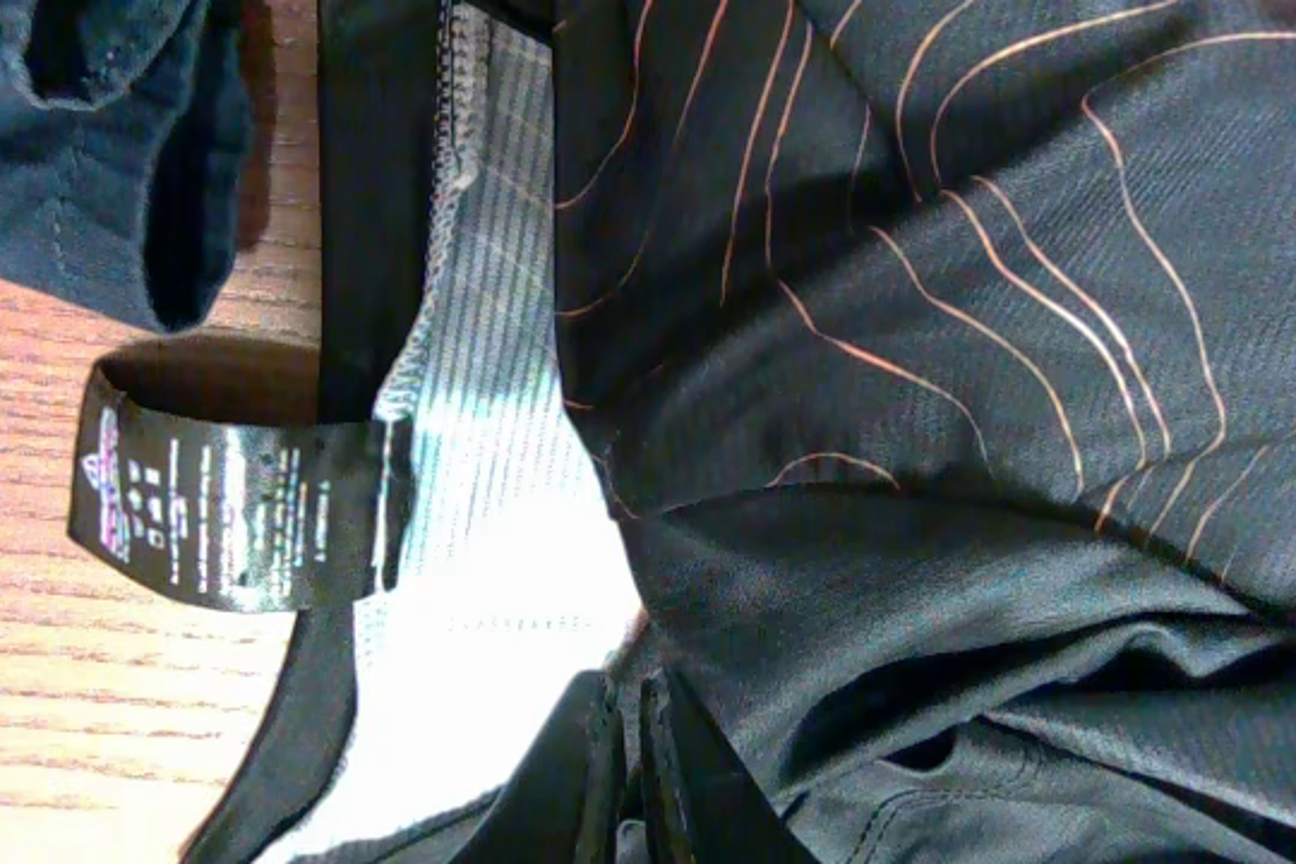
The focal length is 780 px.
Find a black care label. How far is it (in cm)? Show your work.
Pixel: (226, 512)
Endpoints: (74, 472), (373, 531)
Size in the image = √((373 - 74)² + (531 - 472)²) = 305 px
True size ≈ 4.3 cm
Distance from the camera = focal length · true size / size in the image = 780 · 4.3 / 305 = 11.0 cm
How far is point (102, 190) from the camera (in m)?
0.09
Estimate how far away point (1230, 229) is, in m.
0.12
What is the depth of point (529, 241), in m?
0.11
